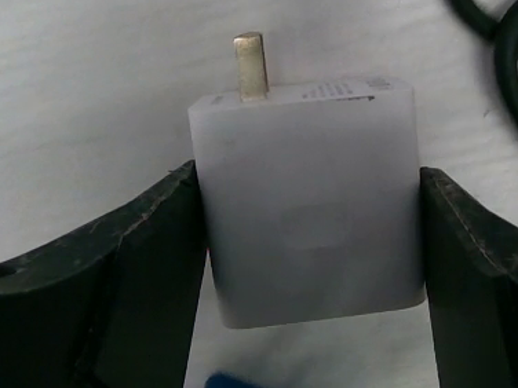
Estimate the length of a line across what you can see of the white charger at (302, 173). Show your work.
Actual size ~ 5.1 cm
Opposite edges: (200, 186), (418, 160)
Size in the image = sqrt((418 - 200)**2 + (186 - 160)**2) = 220 px
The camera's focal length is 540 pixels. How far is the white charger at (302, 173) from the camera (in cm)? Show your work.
Distance from the camera = focal length * actual size / size in the image = 540 * 5.1 / 220 = 12.5 cm
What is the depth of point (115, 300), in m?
0.079
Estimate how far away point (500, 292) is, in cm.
7.1
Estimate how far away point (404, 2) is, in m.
0.149
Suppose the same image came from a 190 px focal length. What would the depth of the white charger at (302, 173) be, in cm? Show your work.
Distance from the camera = focal length * actual size / size in the image = 190 * 5.1 / 220 = 4.4 cm
